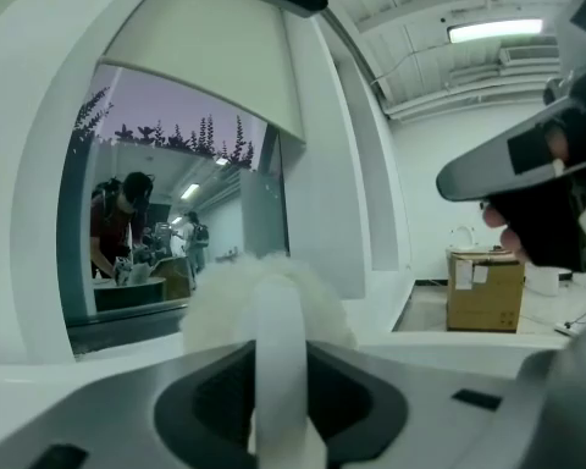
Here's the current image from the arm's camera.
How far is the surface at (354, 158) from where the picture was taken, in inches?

28.0 inches

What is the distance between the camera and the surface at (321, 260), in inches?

30.3 inches

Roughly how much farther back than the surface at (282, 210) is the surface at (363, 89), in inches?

22.5 inches

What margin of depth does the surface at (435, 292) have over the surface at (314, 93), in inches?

43.0 inches

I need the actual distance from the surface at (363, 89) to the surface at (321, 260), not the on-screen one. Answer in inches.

68.3 inches

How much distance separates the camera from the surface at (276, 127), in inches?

27.0 inches

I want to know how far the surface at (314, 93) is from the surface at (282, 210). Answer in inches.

23.7 inches

